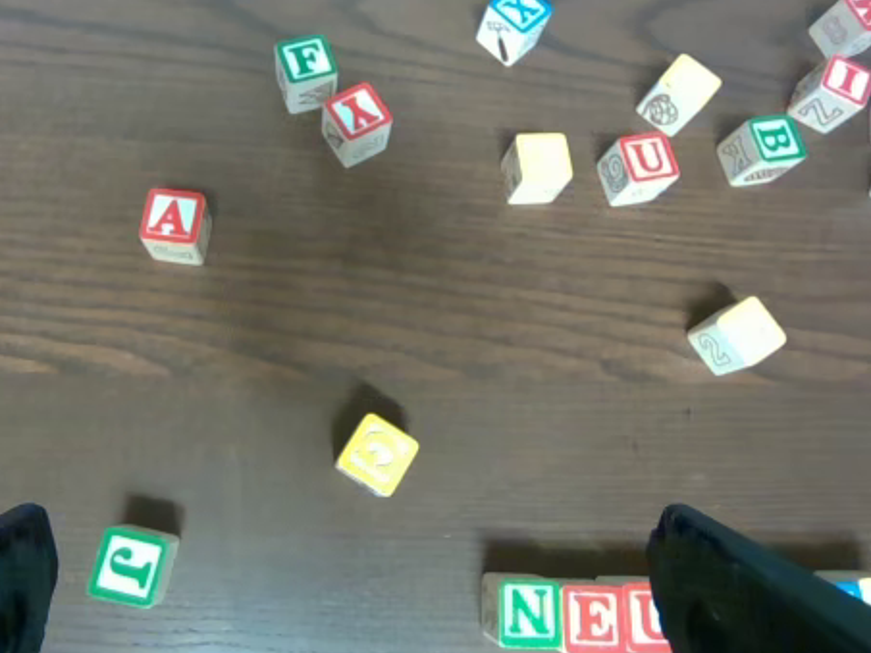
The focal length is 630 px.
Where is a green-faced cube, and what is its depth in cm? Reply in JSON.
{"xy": [131, 576], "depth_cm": 28.3}
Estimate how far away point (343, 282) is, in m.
0.361
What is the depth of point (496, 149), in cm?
39.2
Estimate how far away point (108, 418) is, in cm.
33.1
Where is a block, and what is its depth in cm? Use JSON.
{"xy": [739, 338], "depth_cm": 33.5}
